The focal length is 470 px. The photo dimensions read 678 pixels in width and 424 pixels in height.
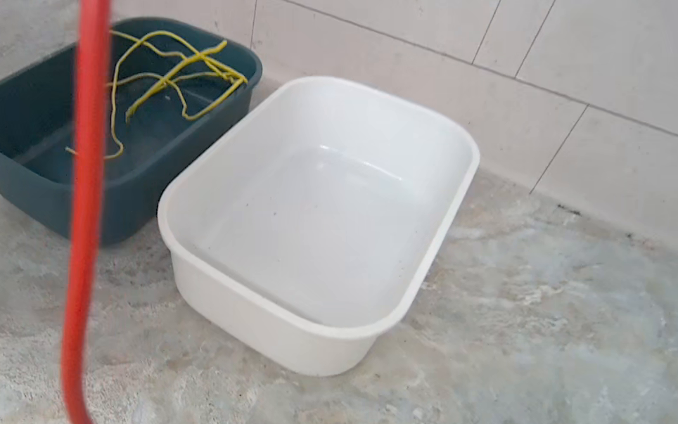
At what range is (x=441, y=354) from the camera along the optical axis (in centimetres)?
34.0

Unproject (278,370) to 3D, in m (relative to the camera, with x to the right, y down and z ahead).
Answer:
(-0.039, 0.096, 0.297)

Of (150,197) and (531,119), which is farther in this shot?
(531,119)

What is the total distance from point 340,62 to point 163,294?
33.1 cm

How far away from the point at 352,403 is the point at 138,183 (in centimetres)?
19.3

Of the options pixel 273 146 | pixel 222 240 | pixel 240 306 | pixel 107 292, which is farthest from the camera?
pixel 273 146

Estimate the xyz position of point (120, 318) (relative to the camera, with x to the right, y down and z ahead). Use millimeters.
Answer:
(-146, 67, 291)

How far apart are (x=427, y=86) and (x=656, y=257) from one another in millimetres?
232

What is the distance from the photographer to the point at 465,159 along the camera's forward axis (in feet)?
1.306

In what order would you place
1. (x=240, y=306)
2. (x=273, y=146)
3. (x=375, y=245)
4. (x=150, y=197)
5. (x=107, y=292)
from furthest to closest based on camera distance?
1. (x=273, y=146)
2. (x=375, y=245)
3. (x=150, y=197)
4. (x=107, y=292)
5. (x=240, y=306)

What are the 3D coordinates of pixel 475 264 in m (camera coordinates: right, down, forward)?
(0.100, 0.041, 0.411)

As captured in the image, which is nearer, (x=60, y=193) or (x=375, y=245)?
(x=60, y=193)

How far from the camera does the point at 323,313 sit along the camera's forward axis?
335 millimetres

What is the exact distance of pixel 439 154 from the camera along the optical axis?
42.7 cm

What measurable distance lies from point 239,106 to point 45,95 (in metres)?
0.174

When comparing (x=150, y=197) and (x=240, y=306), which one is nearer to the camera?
(x=240, y=306)

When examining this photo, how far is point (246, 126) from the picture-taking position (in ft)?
1.191

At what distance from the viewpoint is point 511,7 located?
1.525 feet

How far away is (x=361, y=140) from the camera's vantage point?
1.491ft

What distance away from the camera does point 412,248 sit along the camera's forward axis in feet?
1.286

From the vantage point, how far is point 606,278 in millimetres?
435

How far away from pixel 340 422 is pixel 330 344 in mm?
57

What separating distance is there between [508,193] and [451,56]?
0.424 feet
